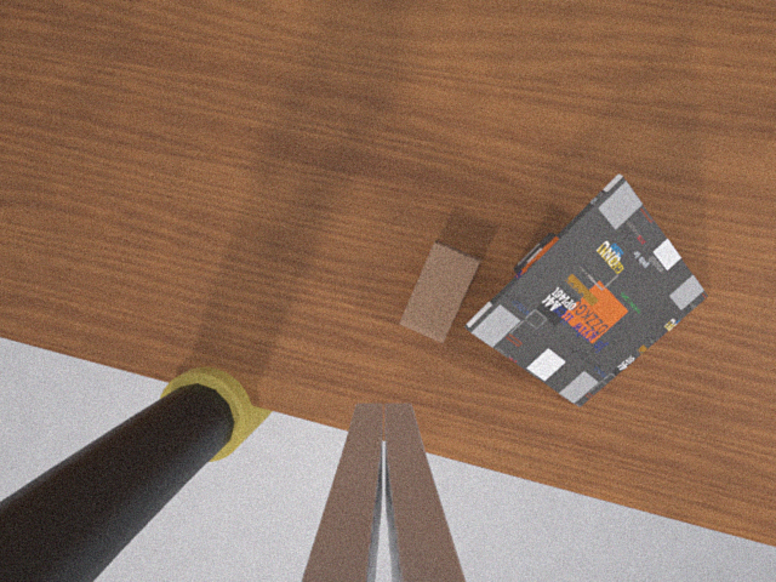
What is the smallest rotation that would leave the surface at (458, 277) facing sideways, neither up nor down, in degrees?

90

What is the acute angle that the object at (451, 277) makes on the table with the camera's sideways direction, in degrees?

67

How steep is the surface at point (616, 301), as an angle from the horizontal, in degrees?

36

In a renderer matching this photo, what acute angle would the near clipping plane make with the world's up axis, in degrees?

76

